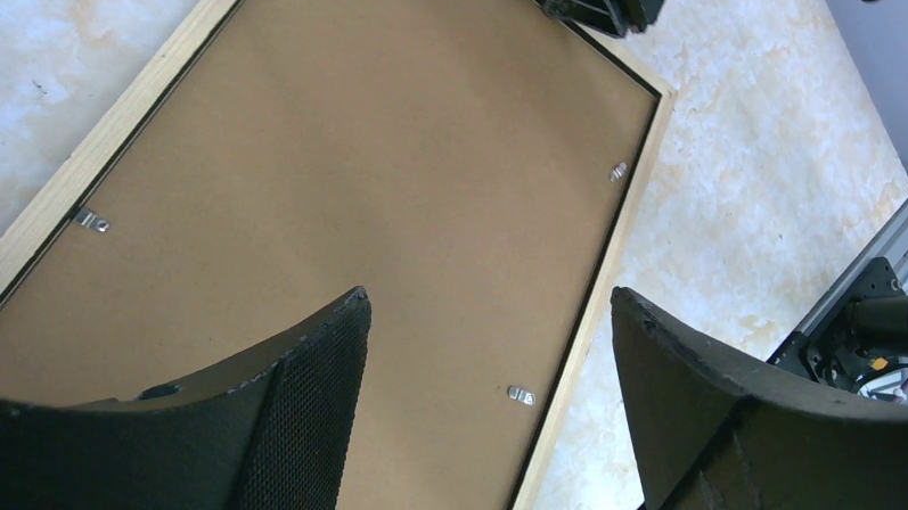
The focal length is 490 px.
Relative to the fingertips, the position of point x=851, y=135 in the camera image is higher.
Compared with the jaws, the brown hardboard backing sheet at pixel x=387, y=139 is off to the left.
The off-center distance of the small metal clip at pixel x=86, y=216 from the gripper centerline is 9 inches to the left.
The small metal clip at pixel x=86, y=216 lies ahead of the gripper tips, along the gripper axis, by 4 inches.
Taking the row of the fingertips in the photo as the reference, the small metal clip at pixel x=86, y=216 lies above it.
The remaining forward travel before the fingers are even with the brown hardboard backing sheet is 8 inches.
